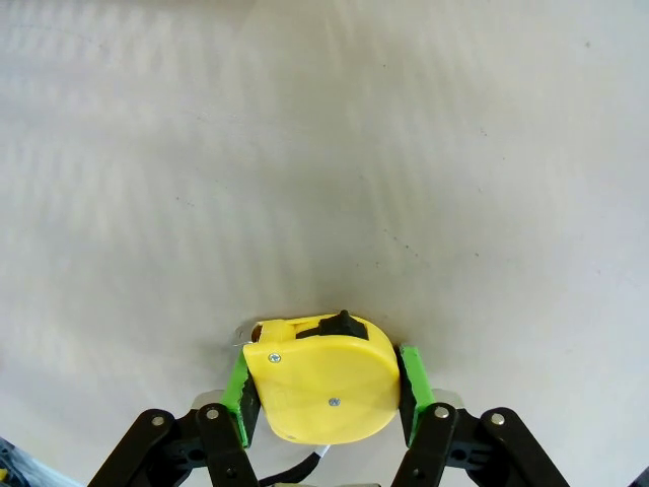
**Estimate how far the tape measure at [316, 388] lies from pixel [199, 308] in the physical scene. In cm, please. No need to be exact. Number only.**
6

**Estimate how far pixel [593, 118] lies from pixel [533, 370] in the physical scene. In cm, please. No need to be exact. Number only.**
12

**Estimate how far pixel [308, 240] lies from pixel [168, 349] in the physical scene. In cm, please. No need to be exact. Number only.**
8

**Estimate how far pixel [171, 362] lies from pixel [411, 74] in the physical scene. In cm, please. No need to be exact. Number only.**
15

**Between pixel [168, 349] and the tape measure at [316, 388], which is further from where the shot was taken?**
pixel [168, 349]

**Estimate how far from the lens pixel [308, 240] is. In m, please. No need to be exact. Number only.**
0.13

